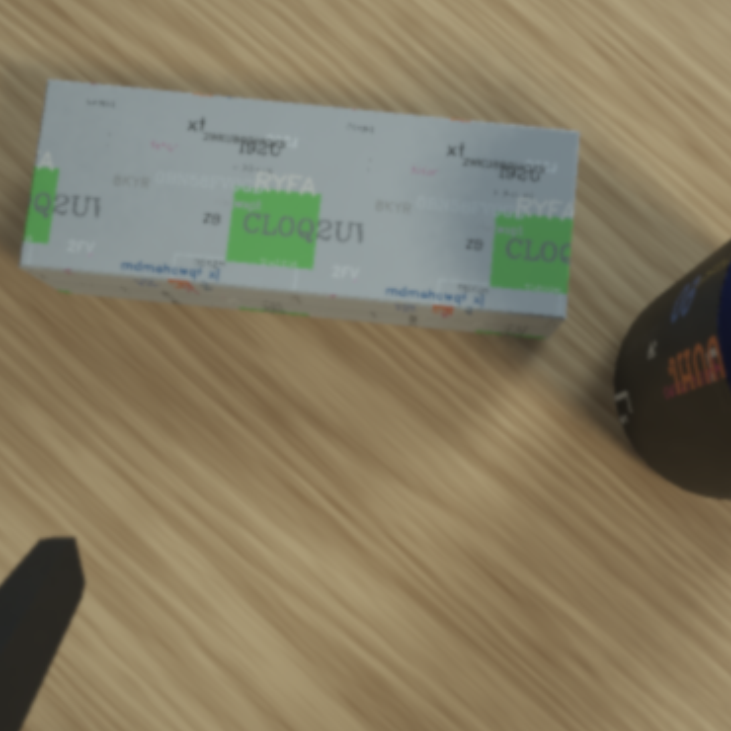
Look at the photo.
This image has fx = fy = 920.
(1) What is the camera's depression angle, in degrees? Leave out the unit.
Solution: 81
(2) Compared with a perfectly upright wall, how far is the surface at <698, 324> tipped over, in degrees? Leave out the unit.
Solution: 0
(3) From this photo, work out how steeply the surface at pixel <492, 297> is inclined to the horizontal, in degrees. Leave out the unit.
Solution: 0
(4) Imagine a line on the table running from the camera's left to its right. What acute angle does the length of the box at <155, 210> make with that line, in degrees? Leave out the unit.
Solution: 6
